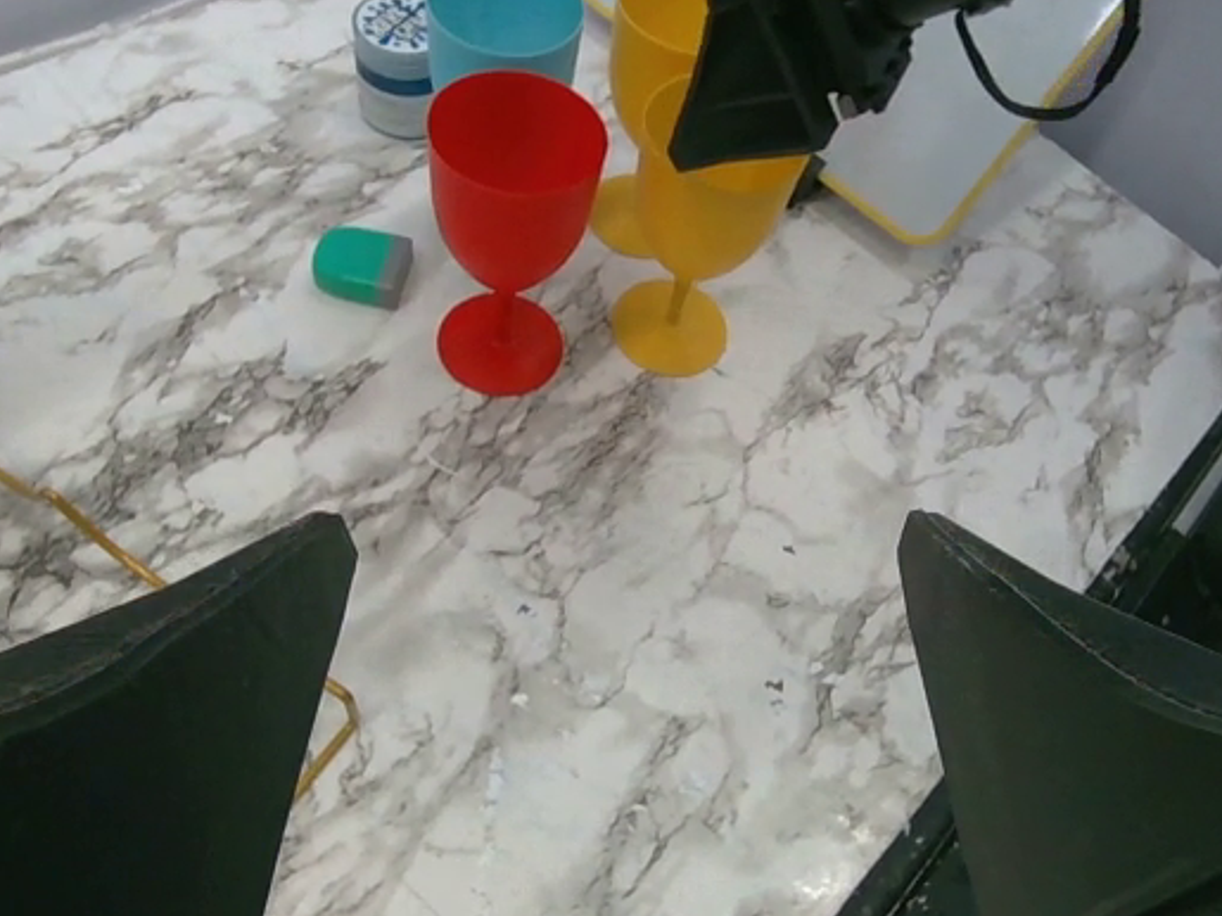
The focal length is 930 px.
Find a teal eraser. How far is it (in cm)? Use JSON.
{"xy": [364, 264], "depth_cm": 55.0}
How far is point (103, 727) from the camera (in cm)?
8.3
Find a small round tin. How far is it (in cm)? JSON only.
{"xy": [392, 29], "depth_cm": 58.7}
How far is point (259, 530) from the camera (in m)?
0.479
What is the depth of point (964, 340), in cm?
64.0
